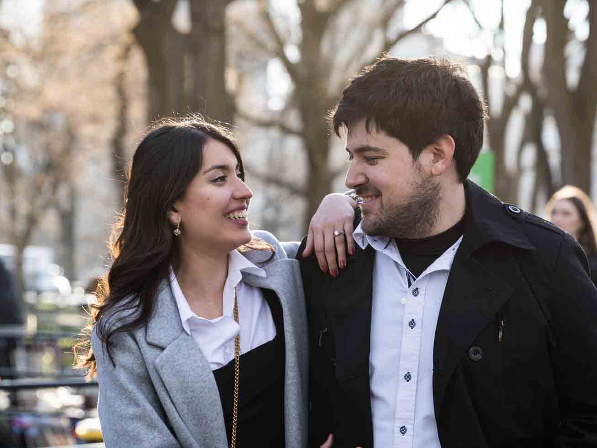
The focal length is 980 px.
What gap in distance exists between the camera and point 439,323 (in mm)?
2734

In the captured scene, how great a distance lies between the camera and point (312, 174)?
15315mm

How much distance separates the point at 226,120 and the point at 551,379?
7250mm

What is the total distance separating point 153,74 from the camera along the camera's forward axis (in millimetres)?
9693

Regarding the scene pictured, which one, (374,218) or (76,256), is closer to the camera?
(374,218)

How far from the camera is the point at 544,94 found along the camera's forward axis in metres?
15.5

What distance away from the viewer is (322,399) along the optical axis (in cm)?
292

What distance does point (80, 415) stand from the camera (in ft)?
30.4

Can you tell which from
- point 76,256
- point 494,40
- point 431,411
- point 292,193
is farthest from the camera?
point 76,256

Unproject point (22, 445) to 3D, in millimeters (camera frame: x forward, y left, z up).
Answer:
(9521, 2639, -2119)

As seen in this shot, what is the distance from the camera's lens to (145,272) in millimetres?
3043

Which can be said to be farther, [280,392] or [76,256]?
[76,256]

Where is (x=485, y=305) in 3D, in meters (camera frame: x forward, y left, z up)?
(2.72, -0.52, -0.23)

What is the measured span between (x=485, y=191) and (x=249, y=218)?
796mm

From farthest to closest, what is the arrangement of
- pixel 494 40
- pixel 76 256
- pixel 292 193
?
pixel 76 256 > pixel 292 193 > pixel 494 40

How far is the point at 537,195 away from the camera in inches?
721

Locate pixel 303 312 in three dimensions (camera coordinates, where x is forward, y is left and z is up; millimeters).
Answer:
(3106, -16, -278)

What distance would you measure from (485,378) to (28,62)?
81.6ft

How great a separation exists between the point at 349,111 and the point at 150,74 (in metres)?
7.17

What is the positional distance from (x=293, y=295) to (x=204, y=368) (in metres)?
0.41

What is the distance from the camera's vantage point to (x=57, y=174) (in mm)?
37850

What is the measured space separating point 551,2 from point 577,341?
6538 mm
